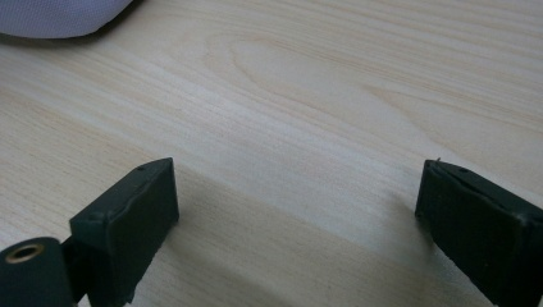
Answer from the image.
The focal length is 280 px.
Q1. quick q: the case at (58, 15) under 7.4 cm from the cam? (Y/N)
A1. N

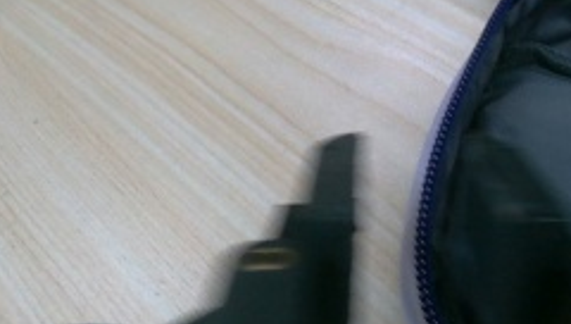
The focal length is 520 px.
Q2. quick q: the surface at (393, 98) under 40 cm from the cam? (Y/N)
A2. Y

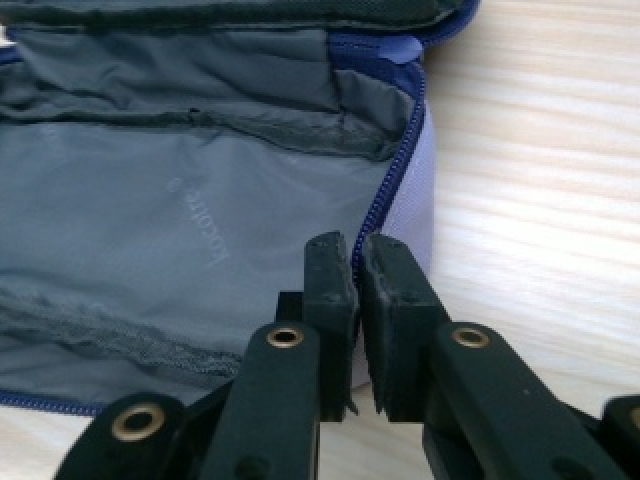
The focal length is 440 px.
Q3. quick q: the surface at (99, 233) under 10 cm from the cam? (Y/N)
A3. N

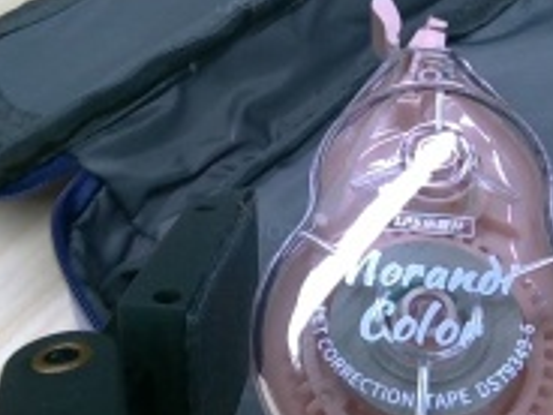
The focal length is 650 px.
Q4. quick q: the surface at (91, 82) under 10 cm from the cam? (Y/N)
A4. N

